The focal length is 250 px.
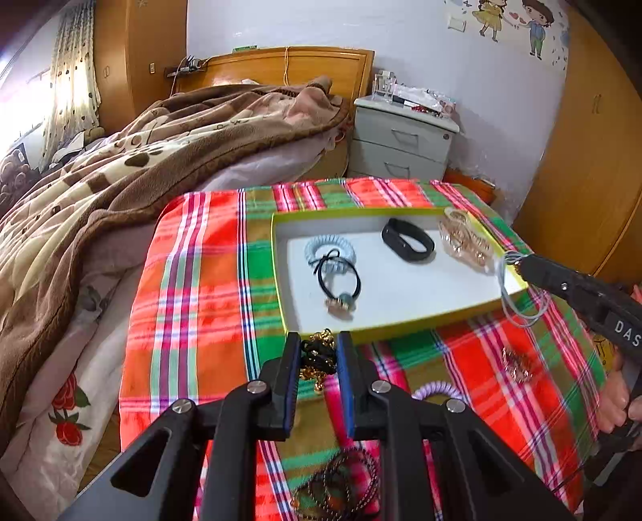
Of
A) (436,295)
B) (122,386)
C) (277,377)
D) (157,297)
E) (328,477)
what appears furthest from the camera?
(436,295)

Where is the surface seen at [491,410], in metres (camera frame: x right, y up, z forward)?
(0.154, -0.120, 0.154)

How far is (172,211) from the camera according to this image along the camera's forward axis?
1.004 ft

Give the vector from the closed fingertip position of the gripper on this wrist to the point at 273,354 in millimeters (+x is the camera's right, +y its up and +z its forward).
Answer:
(-34, -27, 56)

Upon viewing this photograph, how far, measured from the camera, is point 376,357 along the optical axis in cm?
19.1

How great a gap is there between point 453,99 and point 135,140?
1.486 meters

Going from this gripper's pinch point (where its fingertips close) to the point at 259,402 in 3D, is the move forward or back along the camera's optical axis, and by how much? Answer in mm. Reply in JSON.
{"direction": "back", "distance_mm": 60}

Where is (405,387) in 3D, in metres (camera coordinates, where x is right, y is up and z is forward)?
(0.070, -0.088, 0.171)

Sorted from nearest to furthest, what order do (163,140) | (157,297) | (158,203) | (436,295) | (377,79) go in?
(157,297) < (436,295) < (158,203) < (163,140) < (377,79)

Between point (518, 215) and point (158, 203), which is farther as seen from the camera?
point (518, 215)

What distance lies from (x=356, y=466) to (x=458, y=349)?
0.137m

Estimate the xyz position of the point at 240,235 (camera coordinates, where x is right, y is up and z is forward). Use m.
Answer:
(-0.091, 0.047, 0.278)

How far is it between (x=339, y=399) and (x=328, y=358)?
6.9 centimetres

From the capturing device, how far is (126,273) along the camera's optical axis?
1.144ft

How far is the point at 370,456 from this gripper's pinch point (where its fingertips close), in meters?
0.100

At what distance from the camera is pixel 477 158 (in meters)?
1.035

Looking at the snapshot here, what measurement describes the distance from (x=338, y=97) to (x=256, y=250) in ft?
2.996

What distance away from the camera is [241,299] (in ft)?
0.718

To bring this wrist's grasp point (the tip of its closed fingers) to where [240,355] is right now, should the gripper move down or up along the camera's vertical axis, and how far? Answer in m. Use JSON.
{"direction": "down", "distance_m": 0.029}

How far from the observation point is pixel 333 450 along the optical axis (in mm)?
140

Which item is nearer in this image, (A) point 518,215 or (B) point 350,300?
(B) point 350,300

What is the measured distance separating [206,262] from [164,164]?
314mm

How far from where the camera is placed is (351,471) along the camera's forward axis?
0.421ft

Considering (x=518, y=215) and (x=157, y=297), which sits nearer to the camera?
(x=157, y=297)

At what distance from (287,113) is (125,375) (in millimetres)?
978

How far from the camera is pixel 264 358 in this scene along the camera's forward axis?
0.183 metres

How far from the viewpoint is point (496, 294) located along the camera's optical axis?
9.59 inches
